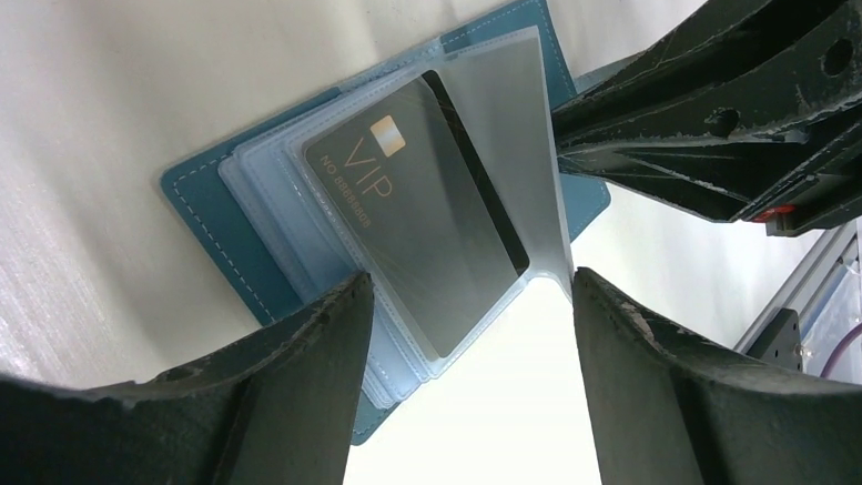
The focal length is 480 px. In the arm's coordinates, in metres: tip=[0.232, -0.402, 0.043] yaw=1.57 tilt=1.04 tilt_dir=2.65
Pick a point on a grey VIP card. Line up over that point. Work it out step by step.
Grey VIP card: pixel (427, 219)
Spot straight below the gripper: (433, 273)
Offset right in the image ~ -0.002 m
Offset up in the image ~ 0.019 m
Image right, in the arm's axes = (cos(yaw), sin(yaw)) = (cos(1.57), sin(1.57)) = (0.001, 1.000)
Image up, in the arm's axes = (-sin(yaw), cos(yaw)) = (-1.000, 0.001)
Move = offset right * image right + offset up * image up = -0.002 * (0.001, 1.000) + 0.019 * (-1.000, 0.001) = (-0.019, -0.002) m
Target = tip + move = (0.232, -0.402) + (-0.019, -0.002) = (0.213, -0.404) m
Length of the move = sqrt((-0.019)**2 + (-0.002)**2) = 0.019 m
Lined up already (within 0.02 m)? 0.019 < 0.02, so yes
